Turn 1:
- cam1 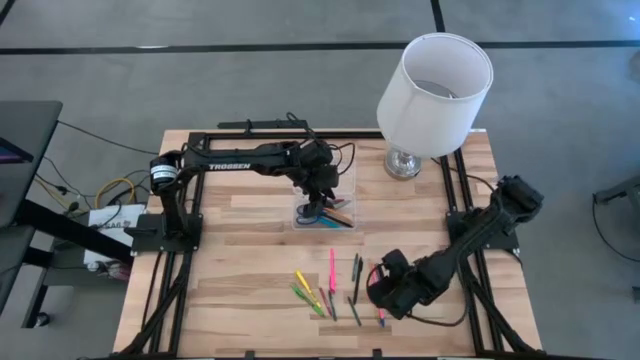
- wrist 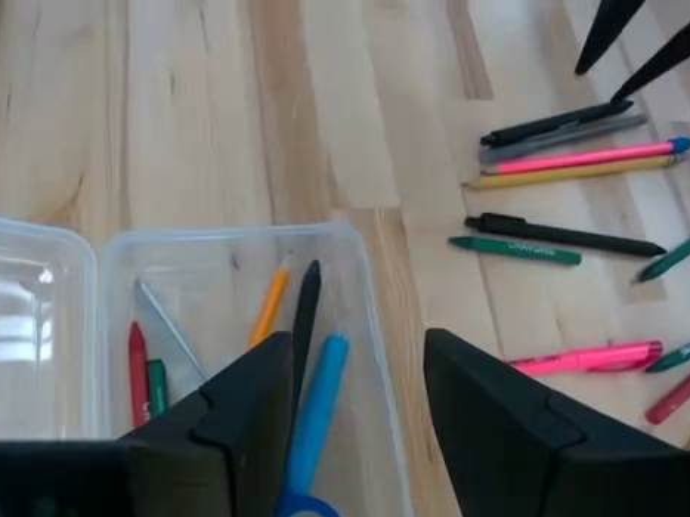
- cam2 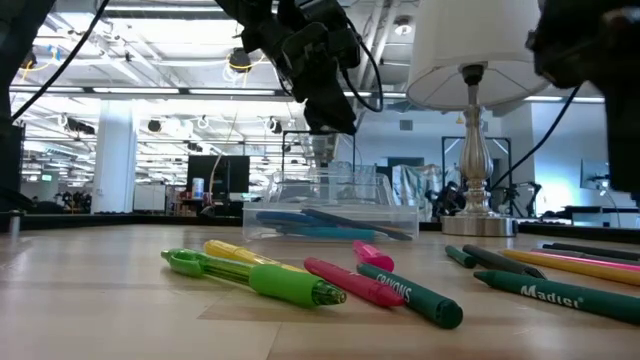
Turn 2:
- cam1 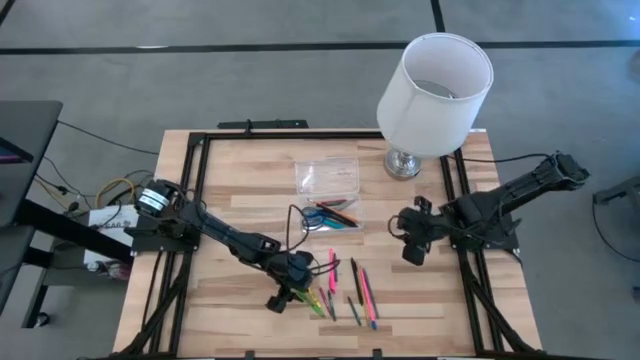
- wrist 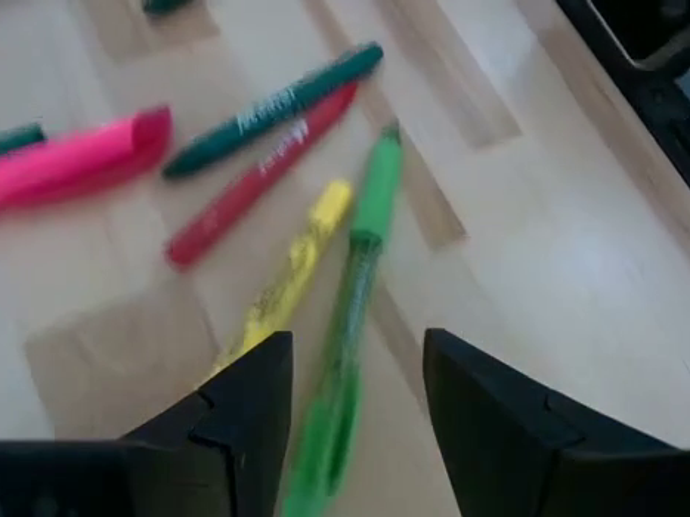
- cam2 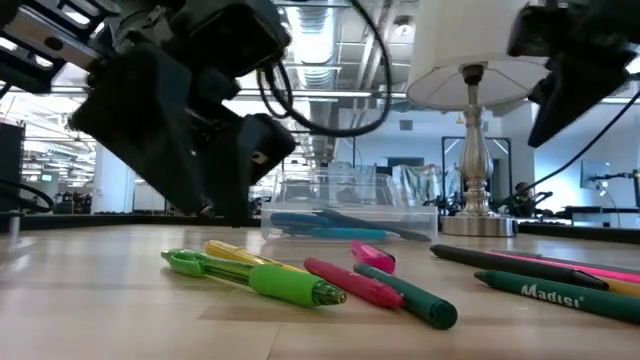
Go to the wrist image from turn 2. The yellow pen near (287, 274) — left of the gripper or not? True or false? True.
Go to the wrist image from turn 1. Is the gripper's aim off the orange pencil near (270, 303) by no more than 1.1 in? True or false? False.
